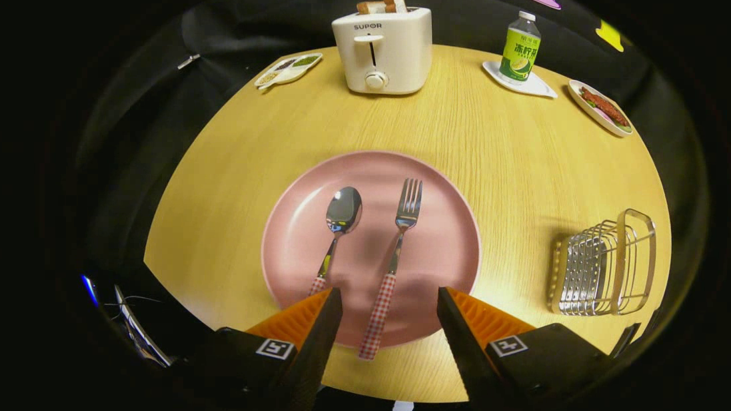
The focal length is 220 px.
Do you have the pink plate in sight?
yep
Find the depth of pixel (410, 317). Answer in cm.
16.0
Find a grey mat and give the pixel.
not in the image
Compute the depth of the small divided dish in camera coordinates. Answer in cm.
40.9
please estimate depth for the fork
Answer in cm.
19.5
